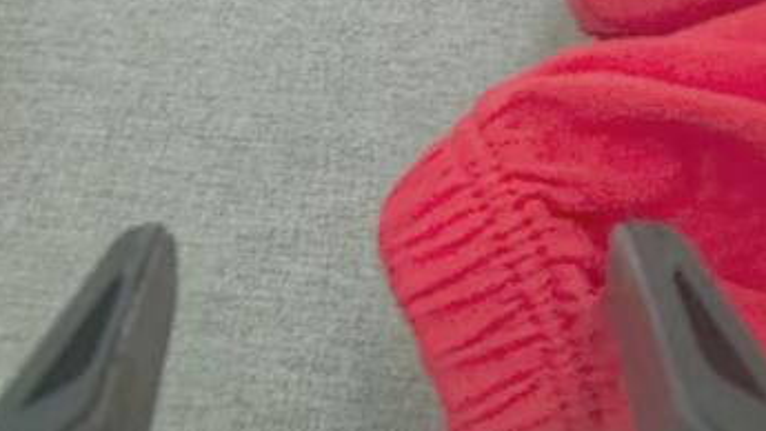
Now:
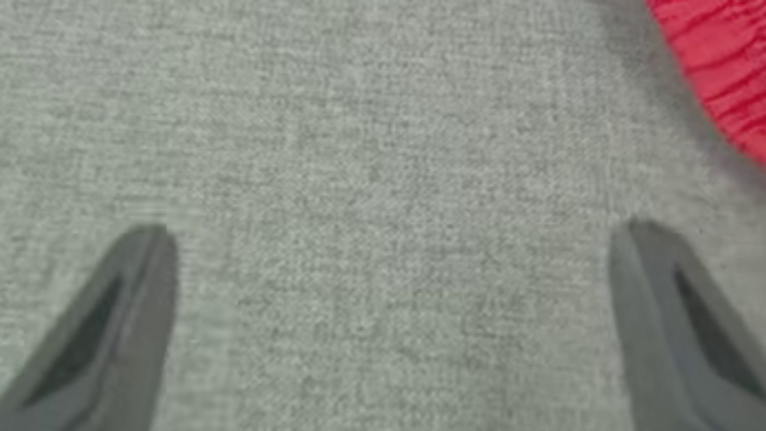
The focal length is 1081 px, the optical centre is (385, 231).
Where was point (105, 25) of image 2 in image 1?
[330, 263]
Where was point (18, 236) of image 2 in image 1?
out of view
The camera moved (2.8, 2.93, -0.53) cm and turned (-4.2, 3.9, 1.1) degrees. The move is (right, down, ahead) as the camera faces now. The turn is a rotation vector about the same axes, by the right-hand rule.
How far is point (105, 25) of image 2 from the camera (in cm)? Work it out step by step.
Same point in image 1: (330, 263)
Lens distortion: small
With the camera's turn undone = (330, 263) rotated by (4.2, -3.9, -1.1) degrees = (256, 185)
Parallax in y = 185 − 25 = 160 px
Pixels from centre = 185 − 231 = -46 px
Depth = (focal length × move down − pixels from centre × move ahead) / parallax = (1081 × 2.93 − (-46) × (-0.53)) / 160 = (3167.33 − 24.38) / 160 = 3142.95 / 160 = 19.6 cm
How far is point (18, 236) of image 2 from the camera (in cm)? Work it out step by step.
Same point in image 1: out of view, so can't triangulate
Depth ≈ 16.7 cm
